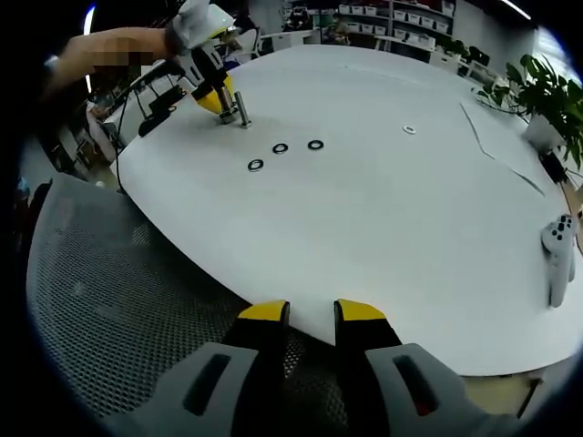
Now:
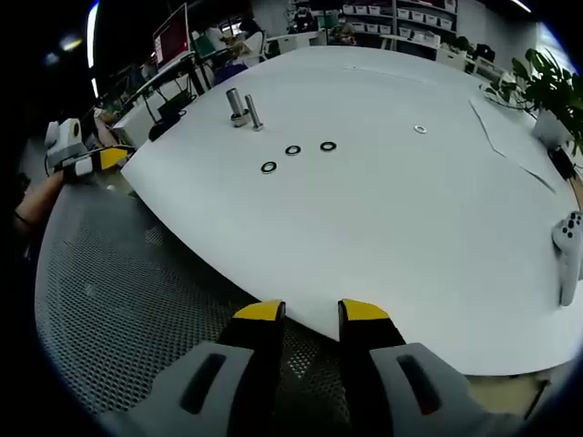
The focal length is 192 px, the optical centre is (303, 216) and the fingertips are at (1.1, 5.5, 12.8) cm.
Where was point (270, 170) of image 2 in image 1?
[257, 168]
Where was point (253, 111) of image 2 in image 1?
[242, 108]
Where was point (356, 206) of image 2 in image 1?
[345, 205]
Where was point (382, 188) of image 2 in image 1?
[371, 188]
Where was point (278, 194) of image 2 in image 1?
[266, 193]
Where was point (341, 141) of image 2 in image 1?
[329, 140]
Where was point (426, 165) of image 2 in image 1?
[416, 166]
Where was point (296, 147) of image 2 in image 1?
[283, 145]
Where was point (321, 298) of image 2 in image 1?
[316, 298]
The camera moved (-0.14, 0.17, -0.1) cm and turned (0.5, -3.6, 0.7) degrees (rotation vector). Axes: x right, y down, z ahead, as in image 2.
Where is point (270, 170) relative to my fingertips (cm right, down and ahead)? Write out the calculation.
In image 1: (257, 168)
Lens distortion: small
Without the rotation = (257, 168) rotated by (-0.5, 3.6, -0.7) degrees = (269, 171)
Shift in x = 269 - 270 = -1 px, too small to triangulate
Depth ≈ 21.5 cm
Right of the camera ≈ -3.8 cm
Down from the camera ≈ -5.3 cm
Offset = (right, down, depth) - fingertips = (-3.8, -5.3, 21.5) - (1.1, 5.5, 12.8) = (-4.9, -10.8, 8.7) cm
Between the fingers? no
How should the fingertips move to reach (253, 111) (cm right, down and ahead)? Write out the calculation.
In image 1: (242, 108)
Lens distortion: too large to triangulate
Depth ≈ 25.0 cm
Right of the camera ≈ -7.4 cm
Down from the camera ≈ -15.7 cm
Offset = (right, down, depth) - fingertips = (-7.4, -15.7, 25.0) - (1.1, 5.5, 12.8) = (-8.5, -21.2, 12.2) cm
Between the fingers? no
